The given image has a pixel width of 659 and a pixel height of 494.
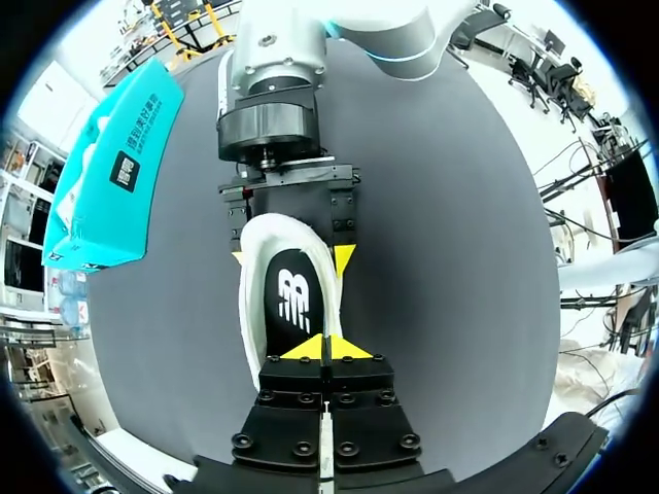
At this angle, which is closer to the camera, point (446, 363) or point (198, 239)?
point (446, 363)

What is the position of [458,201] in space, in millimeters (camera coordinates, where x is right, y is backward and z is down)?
(174, -245, -68)

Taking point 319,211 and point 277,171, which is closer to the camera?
point 277,171

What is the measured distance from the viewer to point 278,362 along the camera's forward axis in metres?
0.082

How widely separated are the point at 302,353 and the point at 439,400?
23.7 cm

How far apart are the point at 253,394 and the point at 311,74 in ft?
1.167

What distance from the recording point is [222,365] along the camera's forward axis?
0.228 metres

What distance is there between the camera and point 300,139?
4.88 inches

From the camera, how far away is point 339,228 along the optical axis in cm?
19.4

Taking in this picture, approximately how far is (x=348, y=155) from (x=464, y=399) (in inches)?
14.45

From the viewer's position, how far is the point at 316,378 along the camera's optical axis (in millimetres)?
70

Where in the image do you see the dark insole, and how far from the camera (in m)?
[293, 304], 0.197 m

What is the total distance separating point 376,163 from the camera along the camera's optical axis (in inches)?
10.31

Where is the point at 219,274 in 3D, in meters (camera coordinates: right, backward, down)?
(-0.135, -0.249, 0.027)

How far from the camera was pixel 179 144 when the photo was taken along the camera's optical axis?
0.981 feet

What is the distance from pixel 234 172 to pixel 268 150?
175 millimetres

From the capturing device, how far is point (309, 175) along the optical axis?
0.176 meters

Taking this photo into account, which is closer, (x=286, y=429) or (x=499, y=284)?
(x=286, y=429)
